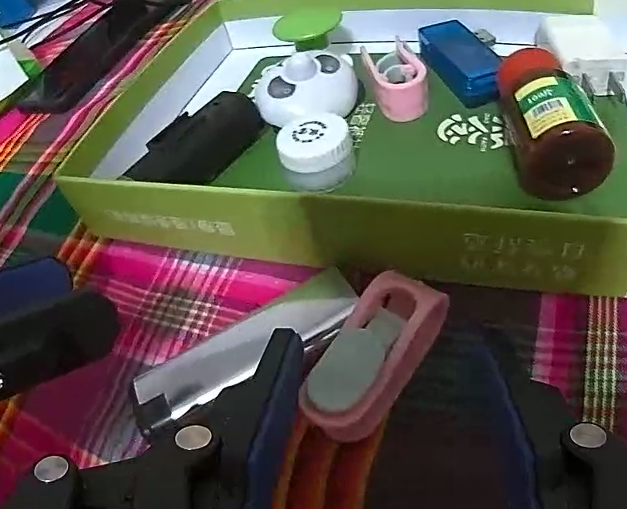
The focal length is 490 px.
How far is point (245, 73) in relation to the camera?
0.25 meters

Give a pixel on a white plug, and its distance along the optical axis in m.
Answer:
(581,47), 0.168 m

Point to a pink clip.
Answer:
(401,87)

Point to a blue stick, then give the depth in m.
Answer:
(461, 59), 0.186 m

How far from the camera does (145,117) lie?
8.48 inches

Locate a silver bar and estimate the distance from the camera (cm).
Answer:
(229, 363), 13.8 cm

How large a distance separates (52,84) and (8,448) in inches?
10.23

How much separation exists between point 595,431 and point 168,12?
0.39m

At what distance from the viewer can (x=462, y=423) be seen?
0.12 meters

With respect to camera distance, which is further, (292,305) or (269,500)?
(292,305)

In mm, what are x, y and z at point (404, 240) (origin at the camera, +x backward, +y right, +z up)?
(-132, 25, 4)

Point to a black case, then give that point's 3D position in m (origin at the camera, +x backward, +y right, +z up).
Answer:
[197, 147], at (-0.184, -0.045, 0.041)

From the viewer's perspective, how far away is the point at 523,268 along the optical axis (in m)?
0.13

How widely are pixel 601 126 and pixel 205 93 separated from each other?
0.19 metres

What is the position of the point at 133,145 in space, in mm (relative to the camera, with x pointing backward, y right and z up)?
(-210, -83, 48)

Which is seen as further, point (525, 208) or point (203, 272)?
point (203, 272)

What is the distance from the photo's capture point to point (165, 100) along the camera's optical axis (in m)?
0.23

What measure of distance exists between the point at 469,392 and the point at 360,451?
0.03m

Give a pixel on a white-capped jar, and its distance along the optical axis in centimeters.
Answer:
(313, 151), 16.5 centimeters

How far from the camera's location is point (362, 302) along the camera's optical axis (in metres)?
0.13

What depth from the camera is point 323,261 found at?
153mm

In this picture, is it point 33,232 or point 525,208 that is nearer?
point 525,208

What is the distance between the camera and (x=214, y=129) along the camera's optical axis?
18.8 centimetres
